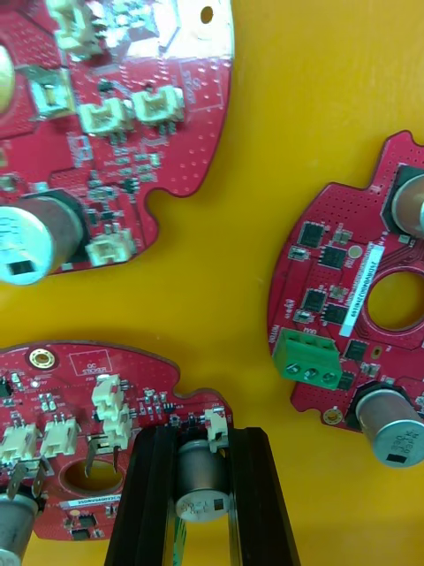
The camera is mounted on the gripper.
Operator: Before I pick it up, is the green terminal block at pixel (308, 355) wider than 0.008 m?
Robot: Yes.
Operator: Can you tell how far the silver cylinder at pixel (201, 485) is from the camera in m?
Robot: 0.087
